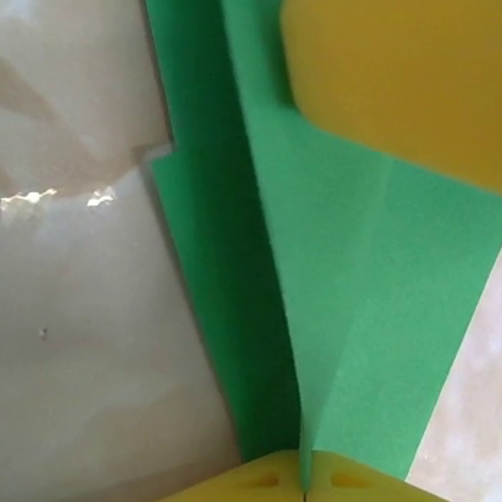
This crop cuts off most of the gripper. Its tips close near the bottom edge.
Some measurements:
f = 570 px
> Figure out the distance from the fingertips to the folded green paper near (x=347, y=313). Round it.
approximately 3 cm
